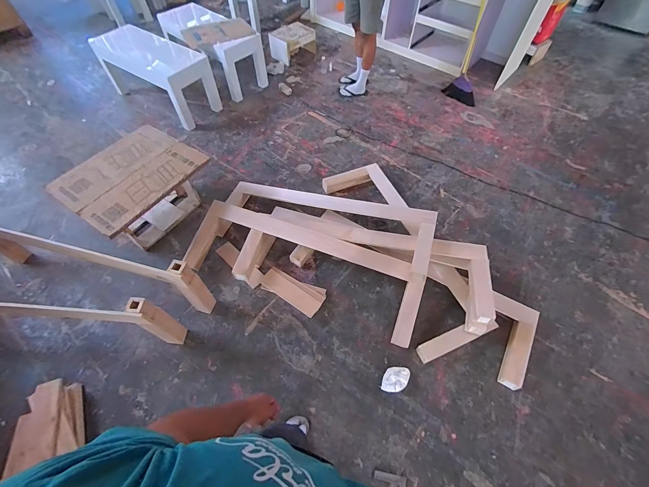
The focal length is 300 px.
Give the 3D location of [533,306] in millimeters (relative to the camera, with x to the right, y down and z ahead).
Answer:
(1224, 367, 1733)

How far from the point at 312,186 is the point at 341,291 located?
0.904 meters

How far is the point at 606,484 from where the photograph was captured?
1.229 m

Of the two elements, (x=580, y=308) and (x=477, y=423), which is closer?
(x=477, y=423)

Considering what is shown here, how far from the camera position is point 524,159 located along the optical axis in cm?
237.1

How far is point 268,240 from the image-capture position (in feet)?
6.093

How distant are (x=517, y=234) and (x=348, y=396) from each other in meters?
1.525

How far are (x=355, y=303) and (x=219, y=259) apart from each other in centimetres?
91.1

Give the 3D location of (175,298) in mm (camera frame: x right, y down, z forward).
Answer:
(-882, 327, 1752)

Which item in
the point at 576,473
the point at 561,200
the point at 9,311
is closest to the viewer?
the point at 576,473

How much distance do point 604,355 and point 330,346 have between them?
4.692ft

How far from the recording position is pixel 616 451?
1289 millimetres

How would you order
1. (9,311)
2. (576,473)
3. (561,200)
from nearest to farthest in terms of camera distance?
(576,473) < (9,311) < (561,200)

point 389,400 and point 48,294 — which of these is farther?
point 48,294

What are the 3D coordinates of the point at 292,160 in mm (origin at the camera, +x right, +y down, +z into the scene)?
(-252, -664, 2367)

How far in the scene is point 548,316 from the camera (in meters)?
1.701

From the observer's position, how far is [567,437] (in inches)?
52.09

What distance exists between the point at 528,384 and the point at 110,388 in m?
2.056

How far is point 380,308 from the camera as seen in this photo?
1686mm

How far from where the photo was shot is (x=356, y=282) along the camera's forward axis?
5.831 ft

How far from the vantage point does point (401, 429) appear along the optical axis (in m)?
1.359

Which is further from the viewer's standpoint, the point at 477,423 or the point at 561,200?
the point at 561,200

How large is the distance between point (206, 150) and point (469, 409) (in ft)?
8.372
